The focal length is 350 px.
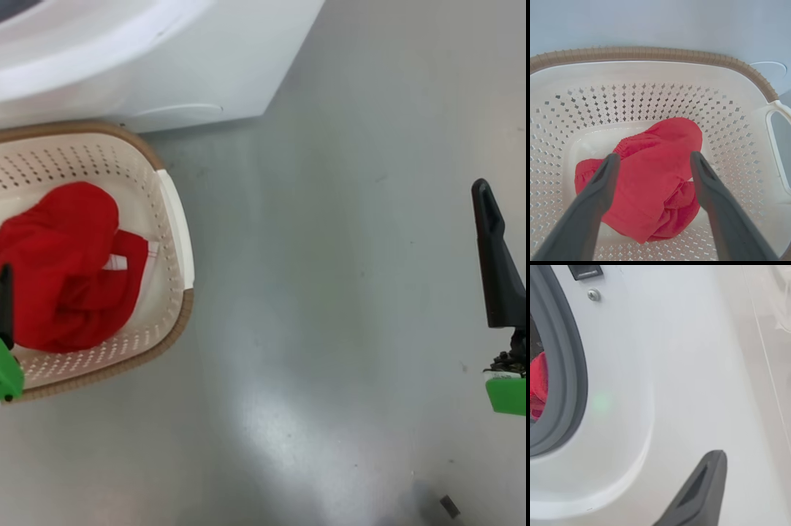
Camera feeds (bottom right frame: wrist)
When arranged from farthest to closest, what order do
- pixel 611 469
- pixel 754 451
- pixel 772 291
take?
pixel 611 469, pixel 772 291, pixel 754 451

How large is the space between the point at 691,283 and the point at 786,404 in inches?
6.12

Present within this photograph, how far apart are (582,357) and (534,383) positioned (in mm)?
123

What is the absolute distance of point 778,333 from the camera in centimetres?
31.6

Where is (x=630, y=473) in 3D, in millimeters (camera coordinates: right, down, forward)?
(-28, 74, 353)

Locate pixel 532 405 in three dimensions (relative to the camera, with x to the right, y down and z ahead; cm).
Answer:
(-12.2, 1.2, 41.1)

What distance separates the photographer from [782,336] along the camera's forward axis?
330 mm

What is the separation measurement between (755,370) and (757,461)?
0.07 metres

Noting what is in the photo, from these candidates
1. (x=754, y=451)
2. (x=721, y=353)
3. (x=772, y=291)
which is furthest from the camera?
(x=772, y=291)

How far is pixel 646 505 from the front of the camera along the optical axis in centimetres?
36.0

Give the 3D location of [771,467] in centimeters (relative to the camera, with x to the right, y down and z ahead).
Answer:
(8.6, 5.8, 27.1)

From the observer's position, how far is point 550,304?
0.29 metres

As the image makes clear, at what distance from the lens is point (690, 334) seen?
0.24 meters

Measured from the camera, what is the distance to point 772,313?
0.30 meters

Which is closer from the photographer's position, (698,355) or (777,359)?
(698,355)

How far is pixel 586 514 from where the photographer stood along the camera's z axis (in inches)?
16.10

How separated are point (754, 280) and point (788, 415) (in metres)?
0.13

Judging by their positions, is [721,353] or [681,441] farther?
[681,441]

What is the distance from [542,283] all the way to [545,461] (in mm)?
196

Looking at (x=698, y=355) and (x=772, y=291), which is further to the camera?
(x=772, y=291)

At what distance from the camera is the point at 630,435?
33.4cm

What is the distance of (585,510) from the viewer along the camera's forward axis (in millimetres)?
406

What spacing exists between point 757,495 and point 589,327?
0.19m
